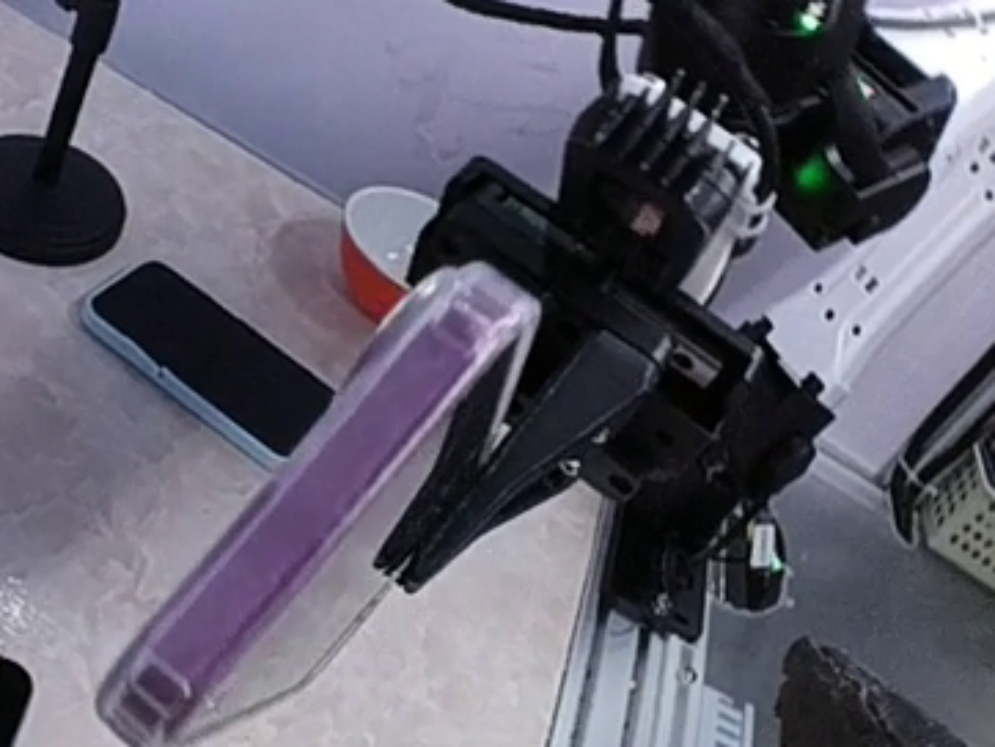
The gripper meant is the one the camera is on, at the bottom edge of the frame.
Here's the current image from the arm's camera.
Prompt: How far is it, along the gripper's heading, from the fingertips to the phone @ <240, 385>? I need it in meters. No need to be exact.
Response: 0.38 meters.

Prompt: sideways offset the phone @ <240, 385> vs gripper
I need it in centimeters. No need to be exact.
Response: 6 centimeters left.

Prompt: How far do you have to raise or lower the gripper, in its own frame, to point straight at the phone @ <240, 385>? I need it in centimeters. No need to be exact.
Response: 22 centimeters down.

